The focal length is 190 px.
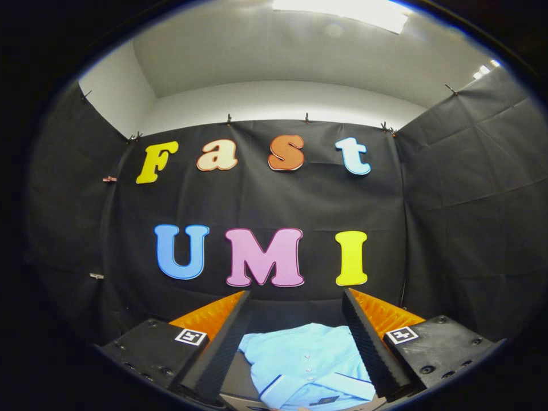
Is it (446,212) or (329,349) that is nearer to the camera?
(329,349)

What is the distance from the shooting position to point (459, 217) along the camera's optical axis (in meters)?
0.493

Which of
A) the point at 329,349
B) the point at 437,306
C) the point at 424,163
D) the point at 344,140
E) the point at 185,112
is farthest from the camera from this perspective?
the point at 185,112

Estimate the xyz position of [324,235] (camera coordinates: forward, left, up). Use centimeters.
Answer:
(79.6, -22.2, -15.2)

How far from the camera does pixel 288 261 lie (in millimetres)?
762

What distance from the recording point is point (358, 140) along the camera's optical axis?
0.990 meters

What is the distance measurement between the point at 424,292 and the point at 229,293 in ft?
2.939

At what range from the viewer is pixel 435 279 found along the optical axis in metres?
0.530

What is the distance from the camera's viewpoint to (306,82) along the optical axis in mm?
1934

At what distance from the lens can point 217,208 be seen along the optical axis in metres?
0.866

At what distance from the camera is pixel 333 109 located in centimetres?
170.9

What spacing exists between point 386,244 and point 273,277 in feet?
1.845

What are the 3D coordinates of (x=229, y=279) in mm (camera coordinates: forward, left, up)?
(743, 205, -363)

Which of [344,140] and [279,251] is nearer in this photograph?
[279,251]

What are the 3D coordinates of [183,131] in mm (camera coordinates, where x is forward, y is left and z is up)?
(1087, 638, 579)

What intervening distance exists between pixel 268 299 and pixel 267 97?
2.158 metres

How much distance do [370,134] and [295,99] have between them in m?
1.194

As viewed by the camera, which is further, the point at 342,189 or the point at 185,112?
the point at 185,112

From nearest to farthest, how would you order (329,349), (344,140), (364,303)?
(364,303) < (329,349) < (344,140)

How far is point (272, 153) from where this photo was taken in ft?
3.177

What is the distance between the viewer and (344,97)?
1814 millimetres

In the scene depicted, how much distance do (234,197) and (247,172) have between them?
165mm

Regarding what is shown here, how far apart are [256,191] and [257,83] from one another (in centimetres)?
203.0
